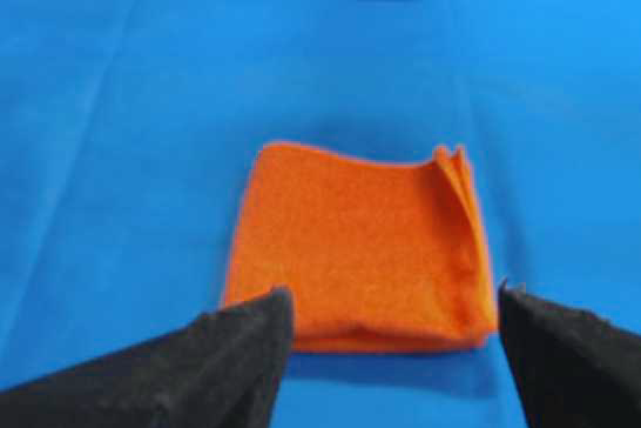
**Question:** how wide would u say the towel at x=377, y=246 is
Write numbers in words.
**Answer:** Fifteen centimetres.

